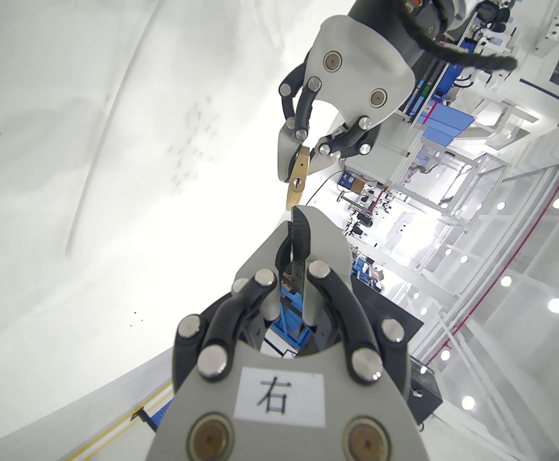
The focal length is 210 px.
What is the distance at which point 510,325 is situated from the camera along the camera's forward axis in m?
3.797

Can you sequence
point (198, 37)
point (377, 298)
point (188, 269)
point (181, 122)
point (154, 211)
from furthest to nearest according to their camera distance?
point (377, 298) → point (188, 269) → point (154, 211) → point (181, 122) → point (198, 37)

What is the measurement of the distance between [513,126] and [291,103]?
7.013m

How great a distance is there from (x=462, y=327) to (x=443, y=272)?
1.471m

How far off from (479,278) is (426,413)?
11.981 feet

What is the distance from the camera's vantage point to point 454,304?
481.8 cm

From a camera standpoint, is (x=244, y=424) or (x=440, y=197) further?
(x=440, y=197)

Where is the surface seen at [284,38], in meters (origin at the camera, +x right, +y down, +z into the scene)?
(-0.004, -0.237, 0.255)

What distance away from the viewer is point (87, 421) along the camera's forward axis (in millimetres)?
1471

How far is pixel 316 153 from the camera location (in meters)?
0.173

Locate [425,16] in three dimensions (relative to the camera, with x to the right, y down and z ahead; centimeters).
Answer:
(8.4, -12.8, 11.7)

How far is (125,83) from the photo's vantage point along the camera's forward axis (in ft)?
0.517

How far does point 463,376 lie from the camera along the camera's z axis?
13.060 feet

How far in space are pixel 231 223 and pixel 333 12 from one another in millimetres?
378

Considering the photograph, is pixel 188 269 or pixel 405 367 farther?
pixel 188 269

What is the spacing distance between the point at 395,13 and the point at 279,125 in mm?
253

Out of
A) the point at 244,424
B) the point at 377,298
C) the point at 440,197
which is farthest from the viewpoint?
the point at 440,197

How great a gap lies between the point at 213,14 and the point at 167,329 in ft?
1.702

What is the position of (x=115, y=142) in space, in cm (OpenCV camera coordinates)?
(-15.5, -7.3, 17.5)

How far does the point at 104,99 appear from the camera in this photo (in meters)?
0.152

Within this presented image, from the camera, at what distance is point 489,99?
4.205 meters

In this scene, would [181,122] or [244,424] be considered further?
[181,122]

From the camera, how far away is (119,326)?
0.304 metres
